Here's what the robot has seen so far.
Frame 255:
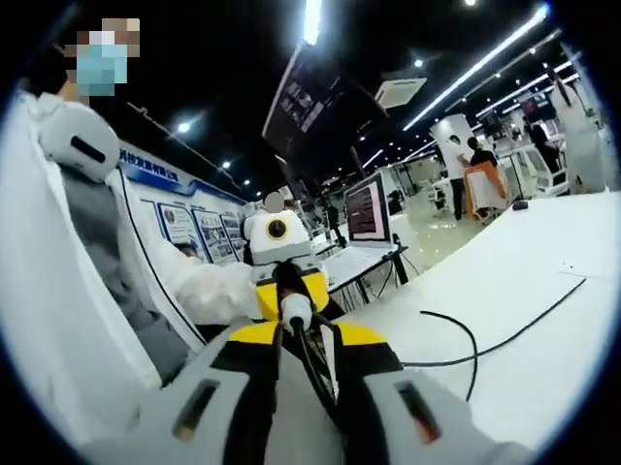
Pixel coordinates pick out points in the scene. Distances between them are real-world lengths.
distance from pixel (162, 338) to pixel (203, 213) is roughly 3.09 meters
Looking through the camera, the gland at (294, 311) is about 0.13 meters away.
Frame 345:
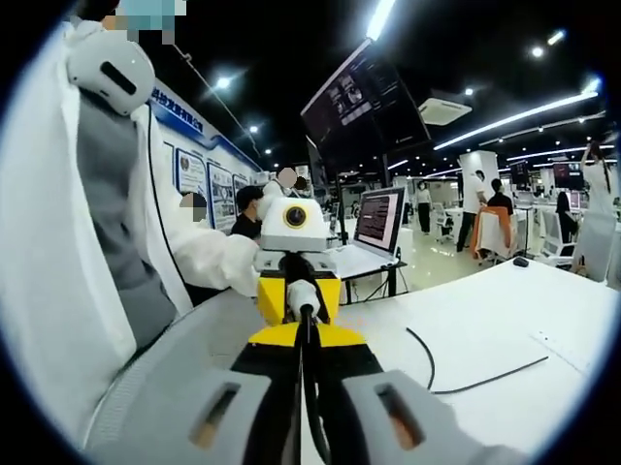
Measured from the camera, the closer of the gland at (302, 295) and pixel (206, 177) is the gland at (302, 295).
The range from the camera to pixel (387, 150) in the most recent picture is 0.59 meters.
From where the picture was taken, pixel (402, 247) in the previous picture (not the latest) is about 0.61 meters away.
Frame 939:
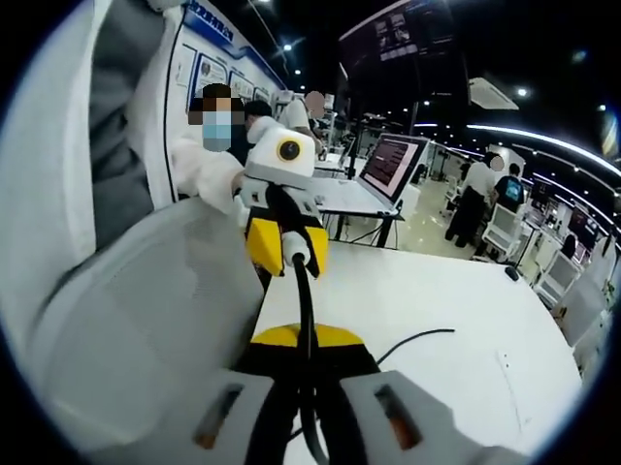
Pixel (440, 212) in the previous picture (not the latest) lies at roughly 4.19 meters from the camera.
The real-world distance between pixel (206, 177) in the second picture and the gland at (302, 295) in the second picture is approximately 2.88 meters.
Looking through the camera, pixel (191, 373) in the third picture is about 0.21 meters away.
